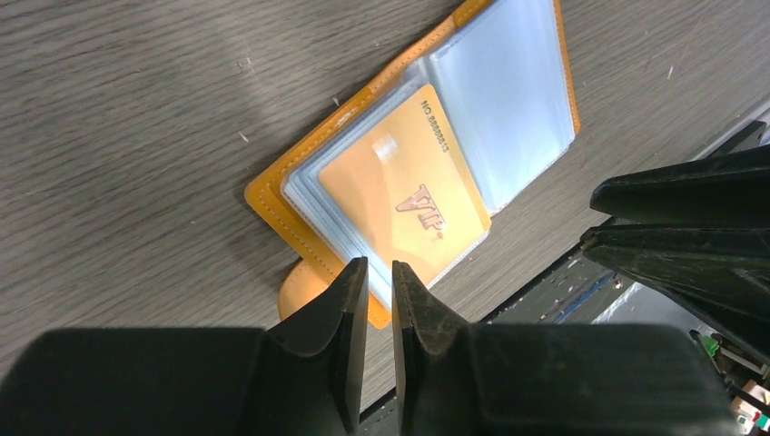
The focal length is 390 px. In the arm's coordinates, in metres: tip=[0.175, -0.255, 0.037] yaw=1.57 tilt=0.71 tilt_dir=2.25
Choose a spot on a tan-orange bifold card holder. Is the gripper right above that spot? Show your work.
Tan-orange bifold card holder: at (386, 190)
Where the gripper would land: (357, 251)
Offset right in the picture ≈ 0.012 m
Offset up in the picture ≈ 0.025 m
Picture right, in the arm's axes = (cos(yaw), sin(yaw)) = (cos(1.57), sin(1.57)) = (0.001, 1.000)
Picture up, in the arm's axes = (-sin(yaw), cos(yaw)) = (-1.000, 0.001)
Move = offset right × picture right + offset up × picture up = 0.012 × (0.001, 1.000) + 0.025 × (-1.000, 0.001) = (-0.025, 0.012) m
New position = tip + move = (0.175, -0.255) + (-0.025, 0.012) = (0.150, -0.243) m
Distance to move = √((-0.025)² + 0.012²) = 0.028 m
Lined up (within 0.02 m)? 0.028 ≥ 0.02, so no
